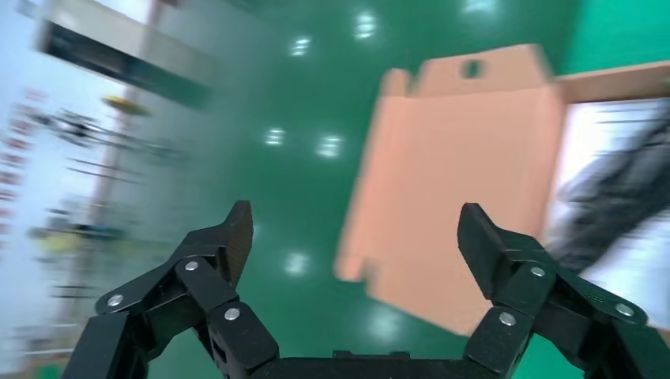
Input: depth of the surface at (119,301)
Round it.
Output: approx. 9 centimetres
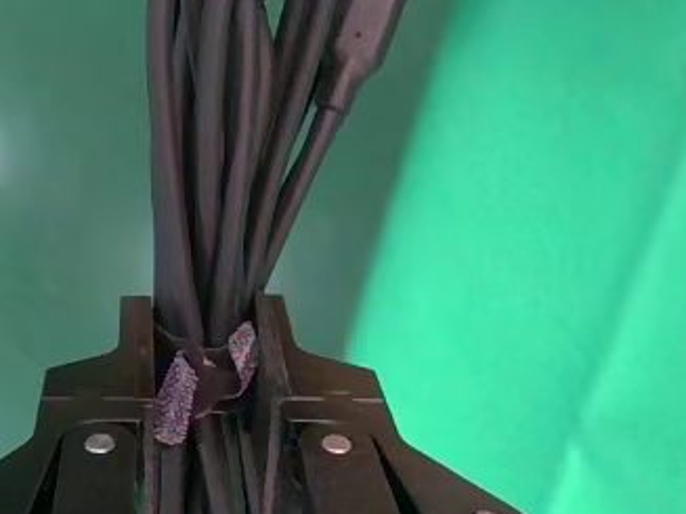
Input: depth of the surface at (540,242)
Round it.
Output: approx. 43 centimetres
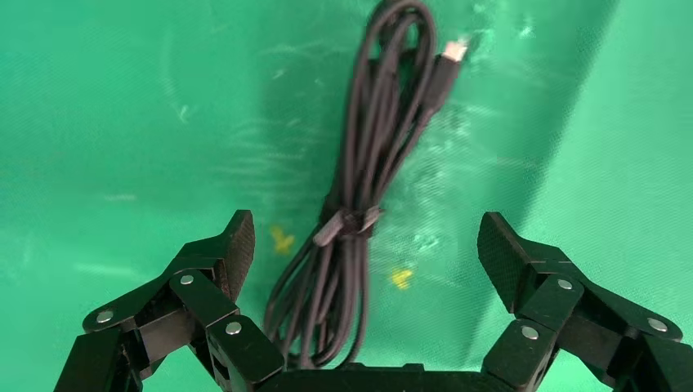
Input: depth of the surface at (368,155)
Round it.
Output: approx. 15 centimetres
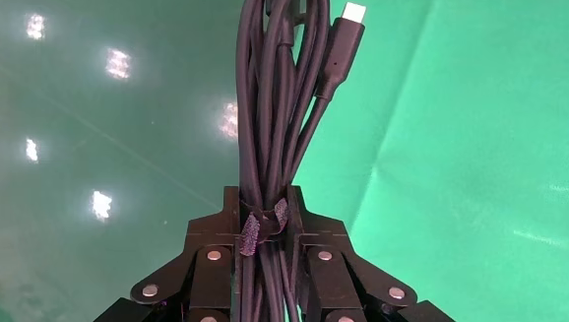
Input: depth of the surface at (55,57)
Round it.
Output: approx. 64 centimetres
